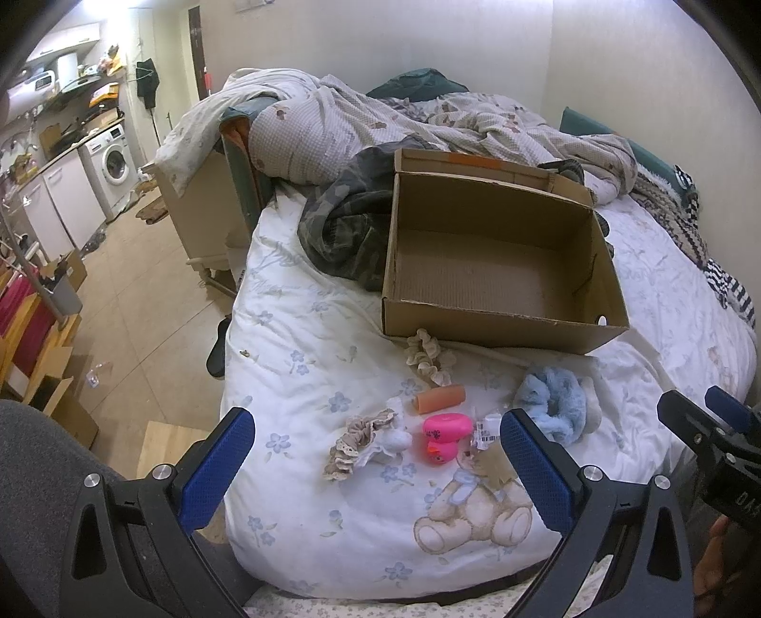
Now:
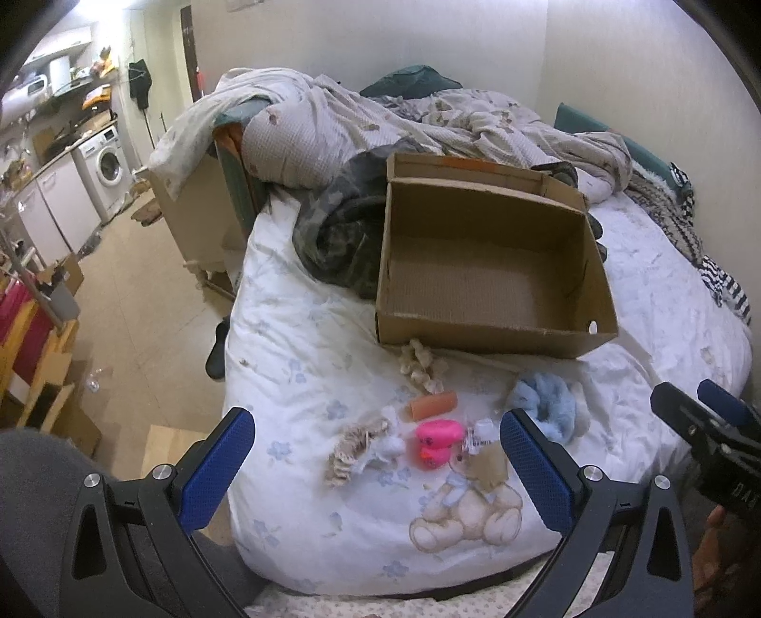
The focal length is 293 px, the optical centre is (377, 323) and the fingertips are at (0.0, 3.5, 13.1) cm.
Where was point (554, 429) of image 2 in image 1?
[565, 424]
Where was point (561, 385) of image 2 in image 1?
[571, 379]
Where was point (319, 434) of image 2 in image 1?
[321, 427]
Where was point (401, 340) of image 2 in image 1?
[408, 332]
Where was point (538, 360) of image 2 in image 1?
[548, 354]
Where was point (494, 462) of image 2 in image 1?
[504, 459]
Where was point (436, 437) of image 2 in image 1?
[444, 431]
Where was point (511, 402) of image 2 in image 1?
[521, 396]
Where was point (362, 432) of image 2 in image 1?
[366, 425]
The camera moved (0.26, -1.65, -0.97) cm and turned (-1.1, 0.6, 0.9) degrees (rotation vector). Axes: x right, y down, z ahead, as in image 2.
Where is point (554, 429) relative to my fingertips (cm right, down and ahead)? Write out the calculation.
Match in image 1: (565, 424)
Lens distortion: noticeable, but triangulation still works here
With the camera's turn undone = (565, 424) rotated by (1.1, -0.6, -0.9) degrees = (561, 414)
Shift in y = 414 - 429 = -15 px
Pixels from centre = 414 - 323 = 91 px
Depth = (focal length × move down - pixels from centre × move ahead) / shift = (293 × (-1.65) - 91 × (-0.97)) / (-15) = (-483.45 - (-88.27)) / (-15) = -395.18 / (-15) = 26.3 cm
Right of the camera ≈ 19.4 cm
Down from the camera ≈ 11.5 cm
From the fingertips = (right, down, depth) - fingertips = (19.4, 11.5, 26.3) - (0.0, 3.5, 13.1) = (19.4, 8.0, 13.2) cm
Between the fingers? no
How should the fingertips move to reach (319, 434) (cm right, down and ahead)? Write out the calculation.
Match in image 1: (321, 427)
Lens distortion: too large to triangulate
Estimated depth ≈ 27.8 cm
Right of the camera ≈ -5.8 cm
Down from the camera ≈ 11.2 cm
From the fingertips = (right, down, depth) - fingertips = (-5.8, 11.2, 27.8) - (0.0, 3.5, 13.1) = (-5.8, 7.7, 14.7) cm
Between the fingers? no
